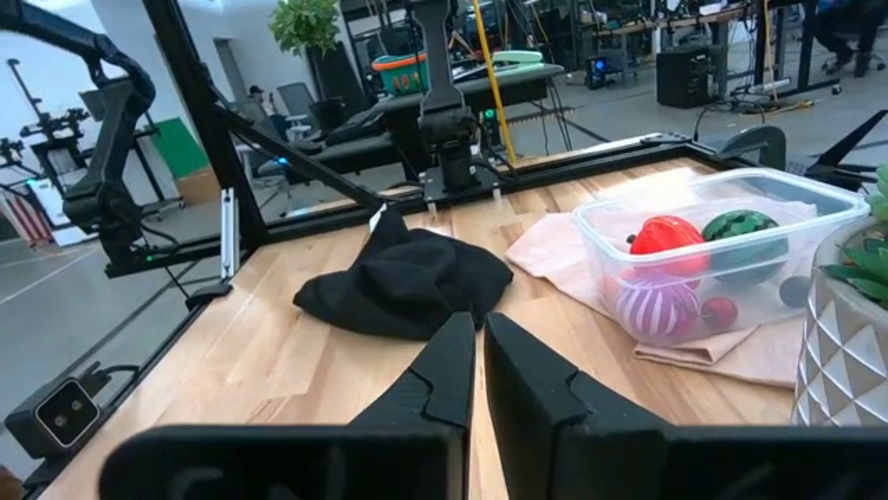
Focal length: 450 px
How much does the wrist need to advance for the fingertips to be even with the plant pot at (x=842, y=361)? 4.5 cm
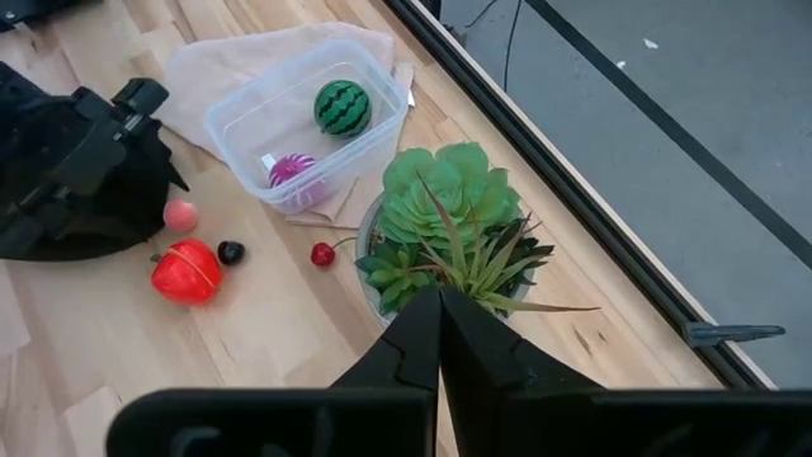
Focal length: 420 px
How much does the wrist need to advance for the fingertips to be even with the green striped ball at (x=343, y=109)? 33.8 cm
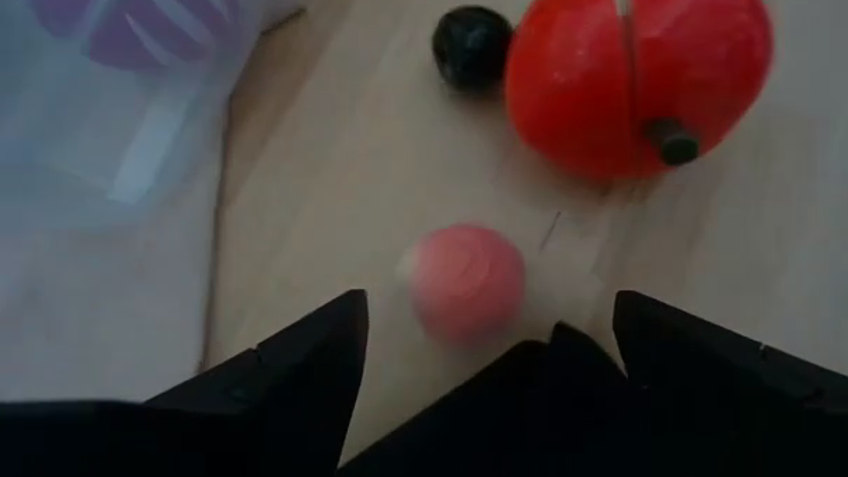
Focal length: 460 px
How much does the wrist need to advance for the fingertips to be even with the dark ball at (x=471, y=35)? 4.4 cm
